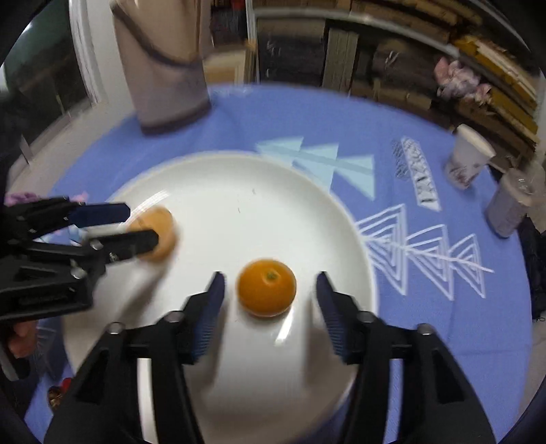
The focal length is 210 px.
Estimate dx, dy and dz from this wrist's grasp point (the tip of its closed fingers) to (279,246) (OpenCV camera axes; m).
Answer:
(0.007, -0.019, 0.043)

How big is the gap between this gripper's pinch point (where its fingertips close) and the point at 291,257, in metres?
0.041

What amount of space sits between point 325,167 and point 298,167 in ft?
0.114

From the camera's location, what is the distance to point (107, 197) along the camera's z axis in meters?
0.234

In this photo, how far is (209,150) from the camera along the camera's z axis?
27.7 cm

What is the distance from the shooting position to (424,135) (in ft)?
1.031

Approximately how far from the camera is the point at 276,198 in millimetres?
195

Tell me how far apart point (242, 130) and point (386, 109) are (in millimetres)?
339

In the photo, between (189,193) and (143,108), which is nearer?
(189,193)

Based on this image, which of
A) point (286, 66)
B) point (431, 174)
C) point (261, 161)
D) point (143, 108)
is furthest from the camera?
point (286, 66)

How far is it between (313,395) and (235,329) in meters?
0.071

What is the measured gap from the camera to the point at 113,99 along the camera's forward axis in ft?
2.800

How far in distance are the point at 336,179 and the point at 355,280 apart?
0.452 ft

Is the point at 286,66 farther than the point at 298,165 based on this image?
Yes

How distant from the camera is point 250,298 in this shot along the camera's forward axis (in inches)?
4.41

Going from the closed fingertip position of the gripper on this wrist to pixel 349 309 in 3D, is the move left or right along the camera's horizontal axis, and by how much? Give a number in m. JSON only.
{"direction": "right", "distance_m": 0.036}

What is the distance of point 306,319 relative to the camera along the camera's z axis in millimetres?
135

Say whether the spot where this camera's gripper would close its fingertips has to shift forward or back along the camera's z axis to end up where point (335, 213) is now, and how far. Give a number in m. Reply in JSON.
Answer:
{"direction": "forward", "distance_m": 0.027}

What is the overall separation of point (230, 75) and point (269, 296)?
4.300ft

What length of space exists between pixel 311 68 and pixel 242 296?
1.271 m

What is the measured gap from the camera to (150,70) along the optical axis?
226mm

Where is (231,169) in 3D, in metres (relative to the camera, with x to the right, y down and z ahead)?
(-0.039, -0.056, 0.205)

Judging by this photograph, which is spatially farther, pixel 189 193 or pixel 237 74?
pixel 237 74

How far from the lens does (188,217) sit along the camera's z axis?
19.4 centimetres

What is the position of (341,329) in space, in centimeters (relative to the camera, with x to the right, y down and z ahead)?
(3.0, 4.3, 7.6)

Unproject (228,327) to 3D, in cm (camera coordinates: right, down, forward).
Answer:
(-2.9, 7.3, 13.5)

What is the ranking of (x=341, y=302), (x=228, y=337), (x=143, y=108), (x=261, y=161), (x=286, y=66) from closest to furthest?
(x=341, y=302) < (x=228, y=337) < (x=261, y=161) < (x=143, y=108) < (x=286, y=66)
